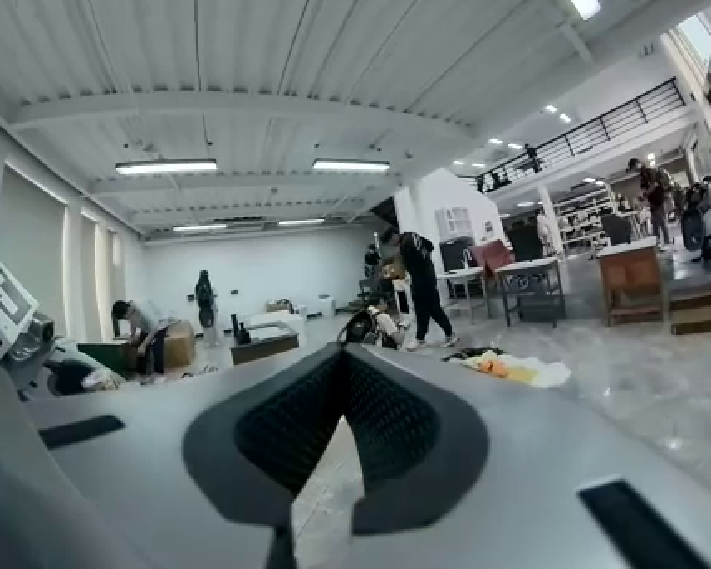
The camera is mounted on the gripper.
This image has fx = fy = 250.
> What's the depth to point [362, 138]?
Looks like 3.25 m.
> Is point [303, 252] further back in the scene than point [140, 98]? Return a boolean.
True
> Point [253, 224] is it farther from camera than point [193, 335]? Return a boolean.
True
